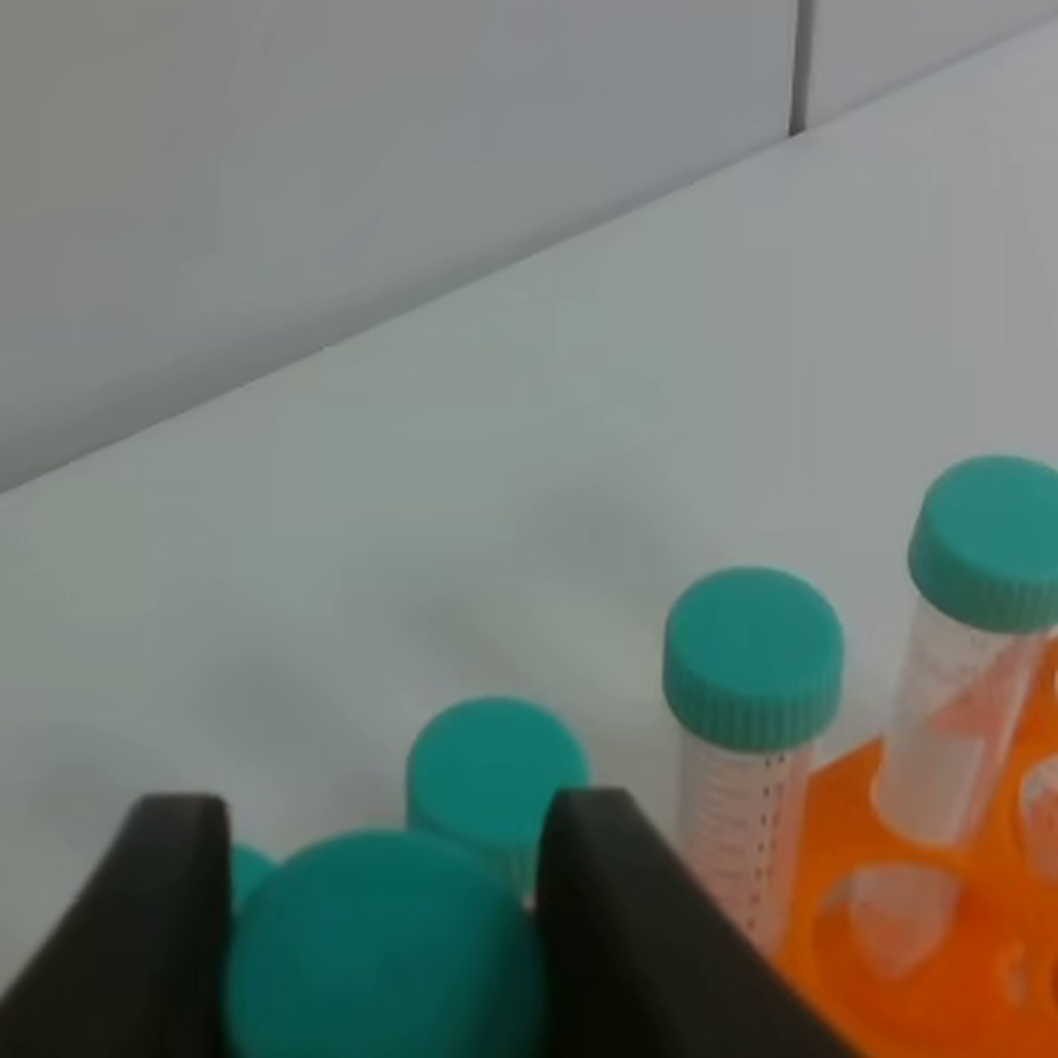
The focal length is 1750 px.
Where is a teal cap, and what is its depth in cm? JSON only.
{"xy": [385, 1004], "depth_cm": 10.5}
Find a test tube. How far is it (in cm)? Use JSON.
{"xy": [750, 637], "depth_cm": 19.9}
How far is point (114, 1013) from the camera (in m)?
0.091
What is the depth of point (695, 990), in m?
0.093
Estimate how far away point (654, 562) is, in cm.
37.1
